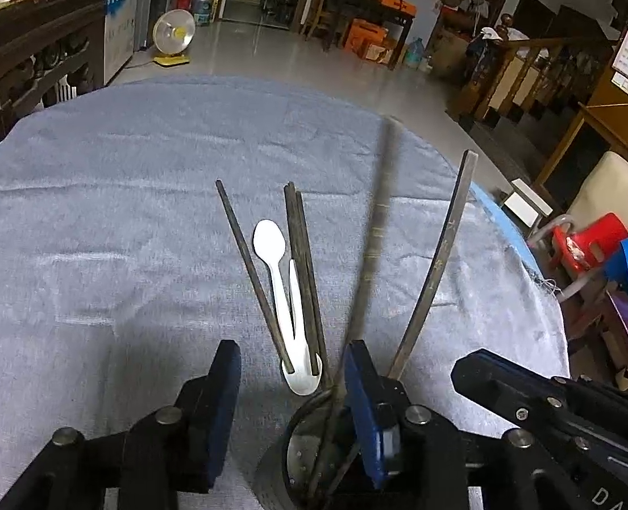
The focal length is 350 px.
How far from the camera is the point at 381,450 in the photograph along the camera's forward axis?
0.241 feet

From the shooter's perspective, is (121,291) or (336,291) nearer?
(121,291)

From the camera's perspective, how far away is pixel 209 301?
0.290 metres

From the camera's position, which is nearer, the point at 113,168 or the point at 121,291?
the point at 121,291

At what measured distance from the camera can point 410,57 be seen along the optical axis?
164.48 inches

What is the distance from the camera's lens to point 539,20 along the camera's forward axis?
3.455 metres

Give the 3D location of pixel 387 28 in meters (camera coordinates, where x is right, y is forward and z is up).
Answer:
(0.946, 3.579, 2.780)

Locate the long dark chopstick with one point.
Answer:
(375, 234)

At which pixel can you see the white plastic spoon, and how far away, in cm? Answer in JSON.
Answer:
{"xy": [275, 263], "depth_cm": 33.8}

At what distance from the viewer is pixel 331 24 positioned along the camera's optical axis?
3577mm

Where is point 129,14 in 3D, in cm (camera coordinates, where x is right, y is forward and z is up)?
(-121.1, 171.0, 165.4)

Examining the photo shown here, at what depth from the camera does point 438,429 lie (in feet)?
0.242

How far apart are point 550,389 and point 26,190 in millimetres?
488

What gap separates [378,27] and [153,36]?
2755mm

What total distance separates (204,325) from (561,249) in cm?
171.2

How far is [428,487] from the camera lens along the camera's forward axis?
0.185ft

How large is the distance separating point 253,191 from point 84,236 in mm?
201

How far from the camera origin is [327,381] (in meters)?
0.271

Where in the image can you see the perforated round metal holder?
[290,490]

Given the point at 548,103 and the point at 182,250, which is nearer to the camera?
the point at 182,250
